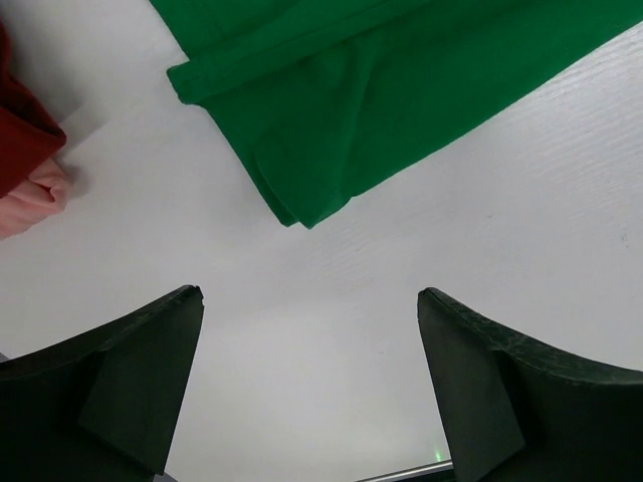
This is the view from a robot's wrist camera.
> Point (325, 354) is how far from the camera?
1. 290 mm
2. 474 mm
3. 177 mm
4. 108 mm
1
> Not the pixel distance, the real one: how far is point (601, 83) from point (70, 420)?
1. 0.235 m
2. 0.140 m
1
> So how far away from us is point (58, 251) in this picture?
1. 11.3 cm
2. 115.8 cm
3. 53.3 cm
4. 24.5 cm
4
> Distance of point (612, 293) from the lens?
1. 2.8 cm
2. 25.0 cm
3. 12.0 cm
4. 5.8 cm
2
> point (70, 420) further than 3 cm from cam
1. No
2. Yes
2
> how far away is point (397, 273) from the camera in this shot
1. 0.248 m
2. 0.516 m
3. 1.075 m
1
